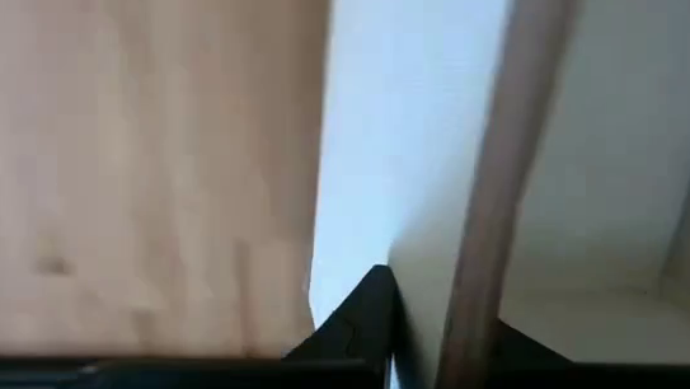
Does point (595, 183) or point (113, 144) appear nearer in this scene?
point (595, 183)

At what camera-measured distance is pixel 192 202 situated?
1.053ft

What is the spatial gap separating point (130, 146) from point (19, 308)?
0.173m

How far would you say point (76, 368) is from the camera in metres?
0.358

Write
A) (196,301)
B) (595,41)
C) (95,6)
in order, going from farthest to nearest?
1. (196,301)
2. (95,6)
3. (595,41)

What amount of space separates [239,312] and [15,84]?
0.231 m

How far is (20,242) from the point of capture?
33.2 cm

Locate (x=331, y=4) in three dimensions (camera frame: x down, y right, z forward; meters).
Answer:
(-0.129, -0.009, 0.283)

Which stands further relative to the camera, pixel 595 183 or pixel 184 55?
pixel 184 55

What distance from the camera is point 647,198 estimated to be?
0.802 ft

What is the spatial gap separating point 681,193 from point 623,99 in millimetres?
75

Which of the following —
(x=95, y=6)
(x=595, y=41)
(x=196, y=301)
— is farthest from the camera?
(x=196, y=301)

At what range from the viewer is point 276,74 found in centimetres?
29.6

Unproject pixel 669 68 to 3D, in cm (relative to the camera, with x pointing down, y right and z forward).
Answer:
(-7.3, 18.8, 22.8)

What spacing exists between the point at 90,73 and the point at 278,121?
5.30 inches

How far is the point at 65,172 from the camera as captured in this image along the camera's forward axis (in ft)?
1.039

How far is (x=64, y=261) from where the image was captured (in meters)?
0.335

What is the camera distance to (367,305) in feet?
0.243

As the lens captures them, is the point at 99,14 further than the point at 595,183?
Yes

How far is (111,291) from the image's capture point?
1.121ft

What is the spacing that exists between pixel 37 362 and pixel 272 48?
0.332 meters

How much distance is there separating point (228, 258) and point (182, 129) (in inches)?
4.15

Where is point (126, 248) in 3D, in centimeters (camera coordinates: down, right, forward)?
(4.3, -17.2, 33.2)
